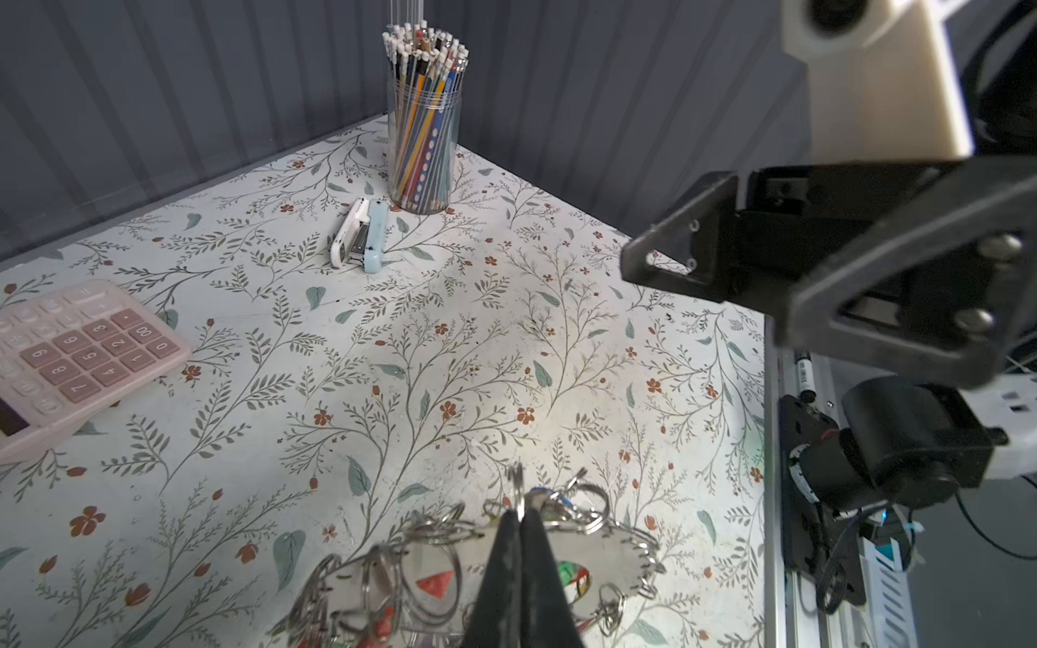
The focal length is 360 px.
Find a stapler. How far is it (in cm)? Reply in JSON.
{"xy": [358, 246], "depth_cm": 40.9}
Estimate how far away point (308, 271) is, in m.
0.399
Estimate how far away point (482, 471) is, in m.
0.317
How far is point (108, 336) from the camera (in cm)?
29.1
